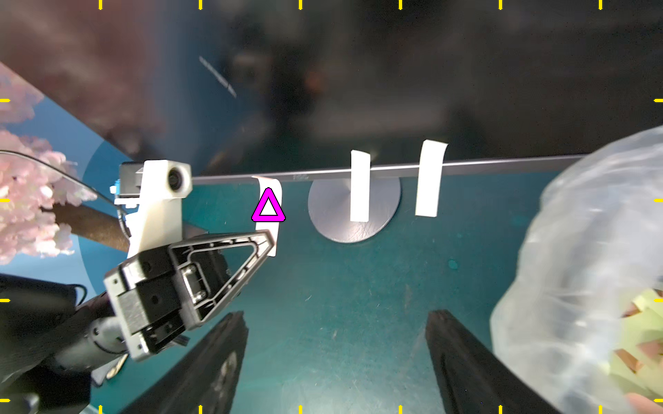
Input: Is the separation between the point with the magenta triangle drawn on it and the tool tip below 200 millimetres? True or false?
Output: True
